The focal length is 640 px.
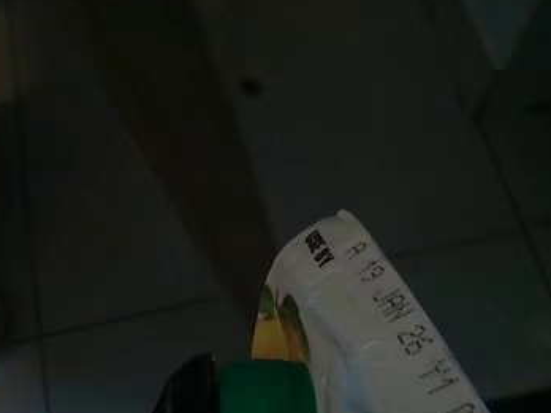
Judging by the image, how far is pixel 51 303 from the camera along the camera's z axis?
696 millimetres

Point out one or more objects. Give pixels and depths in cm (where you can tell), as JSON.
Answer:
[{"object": "table leg", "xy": [178, 185]}, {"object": "white juice carton", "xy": [398, 407], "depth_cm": 7.3}]

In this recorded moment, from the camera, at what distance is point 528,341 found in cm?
69.7

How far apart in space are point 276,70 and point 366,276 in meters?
0.780

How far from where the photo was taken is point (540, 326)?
0.706 meters

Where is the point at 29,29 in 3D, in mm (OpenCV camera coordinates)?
(-335, -241, 855)

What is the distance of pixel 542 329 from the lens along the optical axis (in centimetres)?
70.4

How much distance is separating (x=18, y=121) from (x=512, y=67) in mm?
590

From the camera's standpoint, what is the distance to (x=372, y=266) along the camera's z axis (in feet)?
0.302

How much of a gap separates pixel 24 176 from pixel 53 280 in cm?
14.6

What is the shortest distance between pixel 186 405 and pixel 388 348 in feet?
0.087

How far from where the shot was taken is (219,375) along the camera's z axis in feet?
0.292

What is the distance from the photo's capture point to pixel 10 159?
2.539ft

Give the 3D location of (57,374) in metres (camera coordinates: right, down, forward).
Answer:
(-0.234, 0.181, 0.664)

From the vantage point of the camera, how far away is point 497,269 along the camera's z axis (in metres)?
0.737
